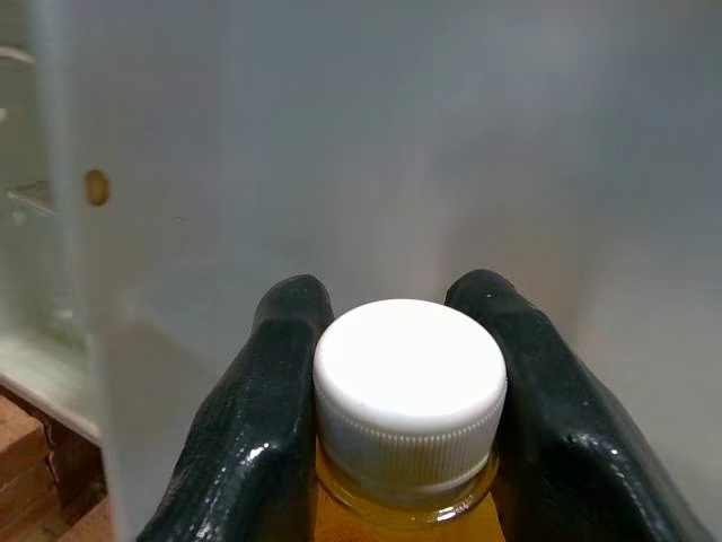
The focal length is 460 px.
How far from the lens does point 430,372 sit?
0.206ft

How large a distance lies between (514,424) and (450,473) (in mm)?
11

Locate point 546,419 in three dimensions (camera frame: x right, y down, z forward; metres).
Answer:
(0.024, 0.019, 0.058)

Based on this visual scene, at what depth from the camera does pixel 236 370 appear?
2.52 inches

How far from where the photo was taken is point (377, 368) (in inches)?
2.48

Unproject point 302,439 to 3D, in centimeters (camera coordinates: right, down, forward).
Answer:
(-0.7, 2.2, 5.8)

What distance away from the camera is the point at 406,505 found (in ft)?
0.207

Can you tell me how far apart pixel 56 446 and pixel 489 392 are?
80.6 centimetres

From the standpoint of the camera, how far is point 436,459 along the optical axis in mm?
58

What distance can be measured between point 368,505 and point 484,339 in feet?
0.095

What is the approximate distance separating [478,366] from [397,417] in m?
0.014

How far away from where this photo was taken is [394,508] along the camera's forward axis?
6.4 cm

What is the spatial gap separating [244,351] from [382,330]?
0.069 ft

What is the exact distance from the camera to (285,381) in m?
0.063

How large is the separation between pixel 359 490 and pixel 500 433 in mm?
22

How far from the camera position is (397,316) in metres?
0.071

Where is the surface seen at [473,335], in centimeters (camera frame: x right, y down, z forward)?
(1.7, 1.0, 6.8)

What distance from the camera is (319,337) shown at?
0.073m
